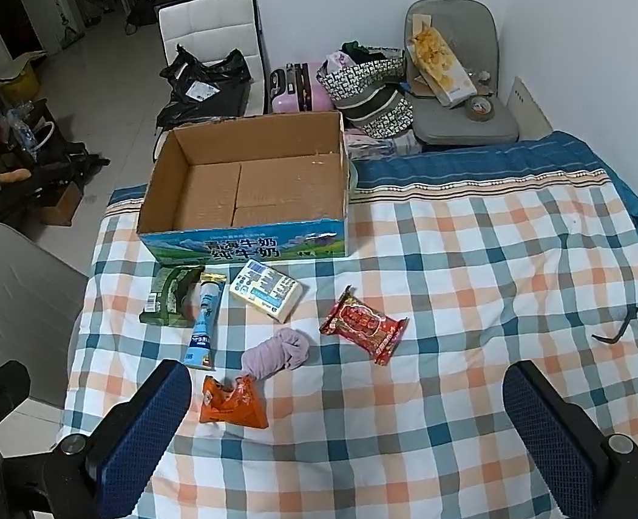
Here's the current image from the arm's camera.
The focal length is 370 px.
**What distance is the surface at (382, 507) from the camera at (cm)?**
39.0 centimetres

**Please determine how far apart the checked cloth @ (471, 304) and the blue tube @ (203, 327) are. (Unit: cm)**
39.7 centimetres

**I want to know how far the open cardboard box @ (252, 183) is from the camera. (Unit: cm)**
68.8 centimetres

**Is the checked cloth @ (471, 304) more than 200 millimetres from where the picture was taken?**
yes

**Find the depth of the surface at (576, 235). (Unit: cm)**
55.3 centimetres

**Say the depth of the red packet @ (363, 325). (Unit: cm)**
51.2 centimetres

